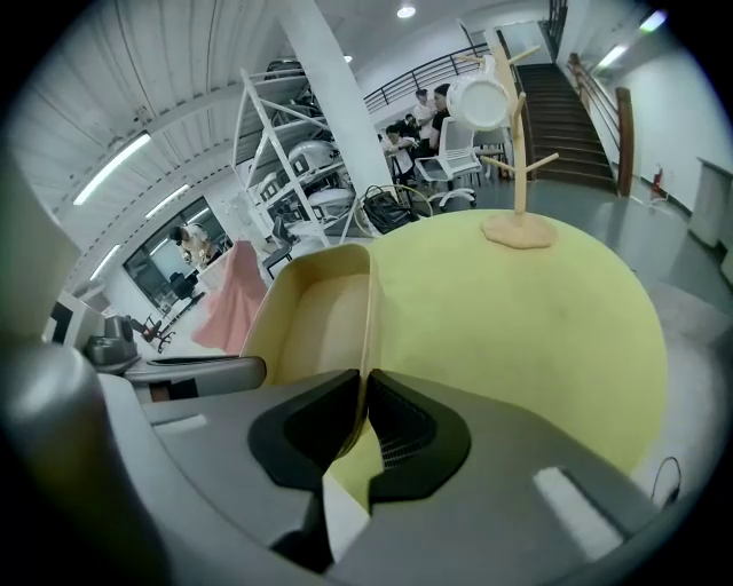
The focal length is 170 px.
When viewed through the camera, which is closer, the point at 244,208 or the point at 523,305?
the point at 523,305

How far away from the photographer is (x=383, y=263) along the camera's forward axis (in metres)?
0.377

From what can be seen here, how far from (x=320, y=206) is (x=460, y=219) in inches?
48.57

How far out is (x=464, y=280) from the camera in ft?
0.839

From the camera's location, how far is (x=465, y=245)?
317 millimetres

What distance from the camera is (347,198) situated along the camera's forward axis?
55.44 inches

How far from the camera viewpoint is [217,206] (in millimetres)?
3760

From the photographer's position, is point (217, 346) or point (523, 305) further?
point (217, 346)

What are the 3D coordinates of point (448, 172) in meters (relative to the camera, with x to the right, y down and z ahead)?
(0.710, -1.026, 1.280)

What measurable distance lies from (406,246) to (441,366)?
0.931ft

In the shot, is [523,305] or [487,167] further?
[487,167]

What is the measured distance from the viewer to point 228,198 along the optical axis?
3886mm

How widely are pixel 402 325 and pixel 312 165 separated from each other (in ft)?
4.637

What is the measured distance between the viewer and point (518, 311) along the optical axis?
18.2 centimetres

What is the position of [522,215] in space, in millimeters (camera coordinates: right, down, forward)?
(320, -150, 271)

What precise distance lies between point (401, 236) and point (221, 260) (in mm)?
2363

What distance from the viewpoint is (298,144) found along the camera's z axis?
41.75 inches

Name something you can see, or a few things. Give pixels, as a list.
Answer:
- table (538,322)
- container (315,315)
